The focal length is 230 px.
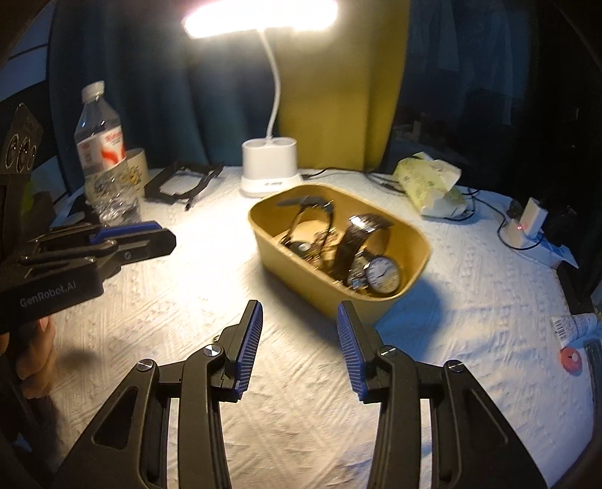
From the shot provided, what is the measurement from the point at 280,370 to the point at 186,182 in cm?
38.7

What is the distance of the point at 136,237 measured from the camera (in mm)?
119

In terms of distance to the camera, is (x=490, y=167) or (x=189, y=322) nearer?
(x=189, y=322)

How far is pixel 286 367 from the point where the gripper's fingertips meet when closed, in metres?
0.063

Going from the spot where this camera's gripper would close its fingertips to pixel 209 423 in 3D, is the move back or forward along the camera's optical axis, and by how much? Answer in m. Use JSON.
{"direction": "back", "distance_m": 0.084}

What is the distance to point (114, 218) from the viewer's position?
0.804 feet

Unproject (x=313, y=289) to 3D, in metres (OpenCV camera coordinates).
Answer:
(0.010, 0.032, 0.177)

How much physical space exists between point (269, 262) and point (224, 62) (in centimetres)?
38.2

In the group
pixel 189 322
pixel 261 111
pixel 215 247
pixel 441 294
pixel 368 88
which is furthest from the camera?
pixel 261 111

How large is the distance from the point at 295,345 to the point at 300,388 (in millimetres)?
37

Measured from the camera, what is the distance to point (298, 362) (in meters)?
0.163

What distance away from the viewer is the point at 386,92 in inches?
12.49

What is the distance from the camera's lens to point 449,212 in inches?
11.94

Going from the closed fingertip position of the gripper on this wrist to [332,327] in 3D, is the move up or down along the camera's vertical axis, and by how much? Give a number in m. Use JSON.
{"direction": "down", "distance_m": 0.030}

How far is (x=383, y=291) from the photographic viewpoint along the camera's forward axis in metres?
0.199

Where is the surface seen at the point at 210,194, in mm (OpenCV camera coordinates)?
(-150, -92, 364)

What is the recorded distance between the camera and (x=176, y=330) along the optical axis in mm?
176

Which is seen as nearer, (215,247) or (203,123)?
(215,247)

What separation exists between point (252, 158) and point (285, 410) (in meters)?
0.352

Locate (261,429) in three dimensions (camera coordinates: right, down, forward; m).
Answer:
(-0.026, 0.123, 0.121)

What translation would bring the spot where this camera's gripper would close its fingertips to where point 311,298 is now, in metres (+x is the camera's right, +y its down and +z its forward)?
(0.009, 0.005, 0.060)

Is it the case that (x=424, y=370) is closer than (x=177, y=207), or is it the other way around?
(x=424, y=370)

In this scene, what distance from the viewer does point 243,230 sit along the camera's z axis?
29.0 cm

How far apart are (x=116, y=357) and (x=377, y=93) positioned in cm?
50.8

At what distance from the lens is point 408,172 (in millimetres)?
343

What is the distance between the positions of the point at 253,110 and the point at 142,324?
40.9 cm

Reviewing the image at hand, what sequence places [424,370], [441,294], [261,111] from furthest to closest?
[261,111] > [441,294] > [424,370]
